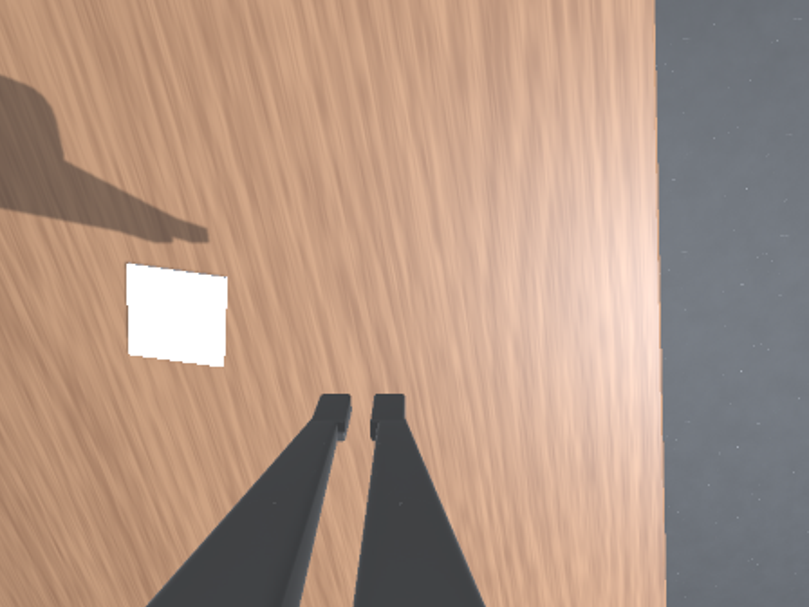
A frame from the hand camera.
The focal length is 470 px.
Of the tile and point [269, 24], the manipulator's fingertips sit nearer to the tile.
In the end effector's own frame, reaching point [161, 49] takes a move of 102 mm left, 123 mm up and 114 mm forward.
